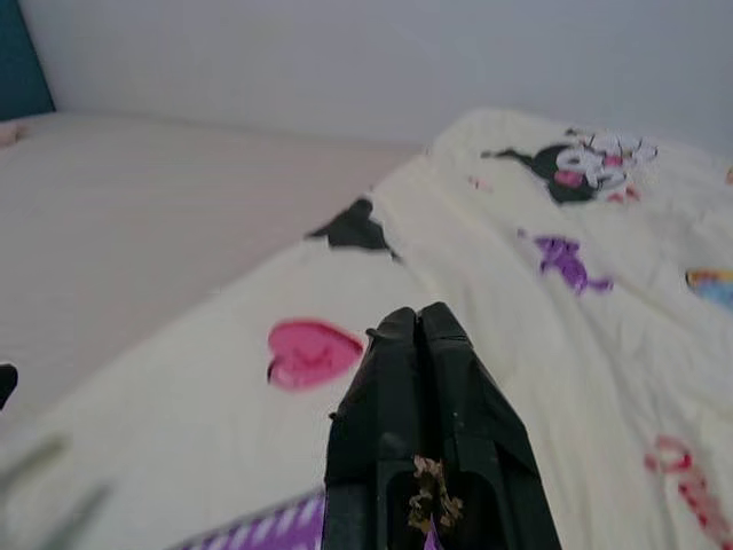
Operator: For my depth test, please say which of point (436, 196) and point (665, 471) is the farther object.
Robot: point (436, 196)
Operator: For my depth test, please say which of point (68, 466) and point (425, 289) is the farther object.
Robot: point (425, 289)
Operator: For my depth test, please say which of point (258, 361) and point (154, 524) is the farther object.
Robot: point (258, 361)
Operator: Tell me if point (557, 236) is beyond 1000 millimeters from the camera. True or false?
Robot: false
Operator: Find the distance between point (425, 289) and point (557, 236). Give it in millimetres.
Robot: 186 millimeters
